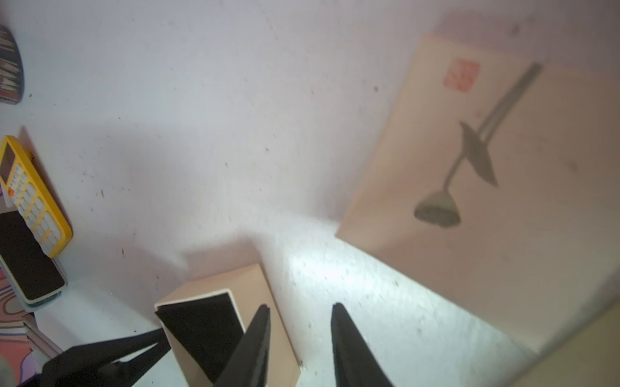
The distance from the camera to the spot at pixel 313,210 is 138 millimetres.
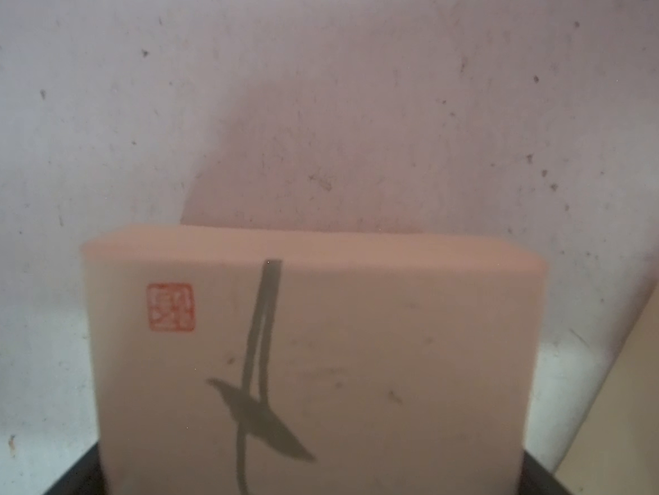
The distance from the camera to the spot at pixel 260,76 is 111 millimetres.
